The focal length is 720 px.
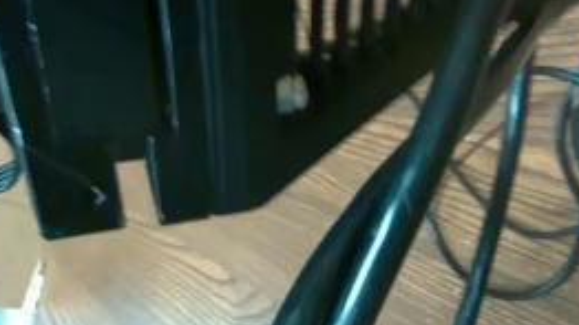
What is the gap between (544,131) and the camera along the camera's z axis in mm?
413

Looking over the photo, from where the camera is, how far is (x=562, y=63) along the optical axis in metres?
0.415

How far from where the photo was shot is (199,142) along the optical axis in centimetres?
11.2

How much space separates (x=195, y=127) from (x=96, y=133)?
15mm

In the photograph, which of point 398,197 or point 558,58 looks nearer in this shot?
point 398,197

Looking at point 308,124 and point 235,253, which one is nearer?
point 308,124

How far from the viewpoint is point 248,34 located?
105 mm

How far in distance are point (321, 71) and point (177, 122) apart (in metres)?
0.028

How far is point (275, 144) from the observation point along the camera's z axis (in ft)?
0.382

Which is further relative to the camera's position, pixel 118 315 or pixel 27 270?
pixel 27 270

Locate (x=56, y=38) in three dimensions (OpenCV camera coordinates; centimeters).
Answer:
(-3.1, -1.6, 9.7)

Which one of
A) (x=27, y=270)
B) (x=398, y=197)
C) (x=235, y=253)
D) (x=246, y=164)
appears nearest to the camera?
(x=398, y=197)

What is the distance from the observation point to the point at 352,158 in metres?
0.538

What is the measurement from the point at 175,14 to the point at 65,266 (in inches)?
35.69

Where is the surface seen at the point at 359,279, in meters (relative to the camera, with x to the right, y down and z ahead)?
(0.008, 0.013, 0.081)

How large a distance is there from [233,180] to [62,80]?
30mm

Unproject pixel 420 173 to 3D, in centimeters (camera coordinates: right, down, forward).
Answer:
(1.5, 0.1, 8.4)

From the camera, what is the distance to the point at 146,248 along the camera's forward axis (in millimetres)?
769

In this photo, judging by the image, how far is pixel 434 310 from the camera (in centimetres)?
44.2

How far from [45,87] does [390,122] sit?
1.406ft

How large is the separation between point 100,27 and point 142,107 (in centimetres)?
1.3

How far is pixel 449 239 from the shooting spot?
1.468 feet

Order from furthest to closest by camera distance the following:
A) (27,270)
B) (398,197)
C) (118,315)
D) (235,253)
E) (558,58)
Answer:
(27,270) → (118,315) → (235,253) → (558,58) → (398,197)
